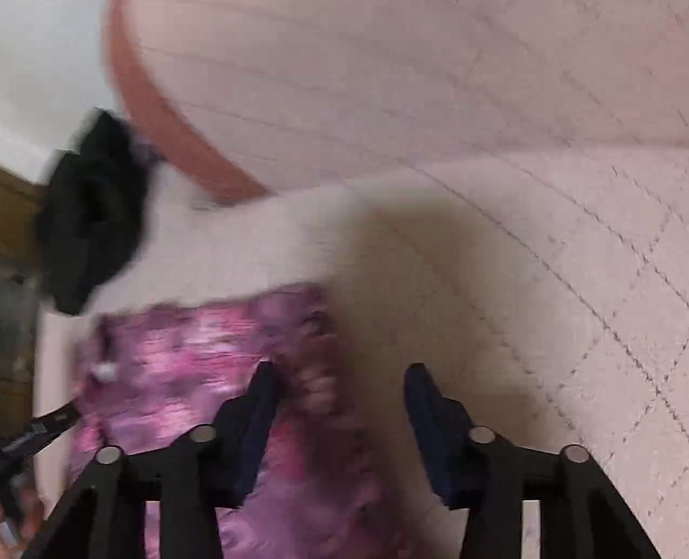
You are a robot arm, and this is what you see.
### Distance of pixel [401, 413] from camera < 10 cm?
No

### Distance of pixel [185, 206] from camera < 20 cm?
No

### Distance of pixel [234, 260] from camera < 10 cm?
No

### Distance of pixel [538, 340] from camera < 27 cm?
Yes

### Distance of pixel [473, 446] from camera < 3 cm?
No

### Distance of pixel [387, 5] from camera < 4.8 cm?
No

